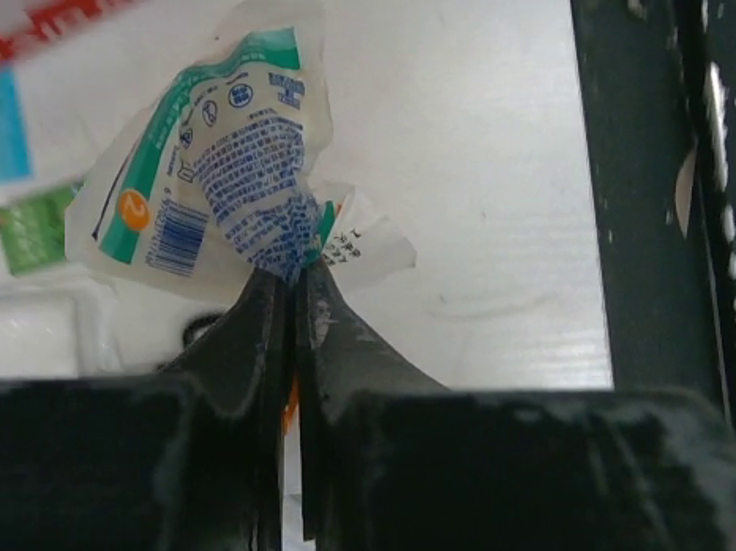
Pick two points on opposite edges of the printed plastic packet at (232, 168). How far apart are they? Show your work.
Physical size ≈ 4.9 cm
Edges: (159, 100), (319, 248)
Apparent size = √((319 - 159)² + (248 - 100)²) = 218 px
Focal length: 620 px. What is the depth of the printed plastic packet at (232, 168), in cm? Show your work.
Distance = focal length · physical size / apparent size = 620 · 4.9 / 218 = 13.9 cm
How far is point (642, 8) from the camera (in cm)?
26.2
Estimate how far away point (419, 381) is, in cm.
7.7
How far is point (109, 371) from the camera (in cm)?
29.4
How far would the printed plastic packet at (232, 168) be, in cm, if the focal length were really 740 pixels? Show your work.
Distance = focal length · physical size / apparent size = 740 · 4.9 / 218 = 16.6 cm
